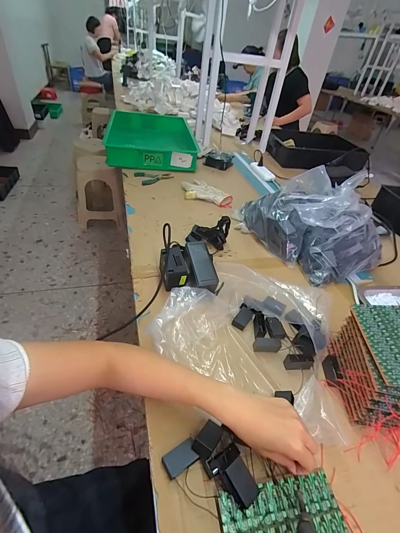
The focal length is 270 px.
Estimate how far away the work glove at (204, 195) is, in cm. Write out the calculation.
Edges: (181, 187), (232, 199)
Real size across the line of sight ≈ 19.7 cm
Apparent size = √((232 - 181)² + (199 - 187)²) = 52 px
Depth = focal length × real size / apparent size = 270 × 19.7 / 52 = 102.3 cm
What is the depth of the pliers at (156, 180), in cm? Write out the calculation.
Edges: (134, 176), (173, 176)
Real size across the line of sight ≈ 15.8 cm
Apparent size = 173 - 134 = 39 px
Depth = focal length × real size / apparent size = 270 × 15.8 / 39 = 109.4 cm
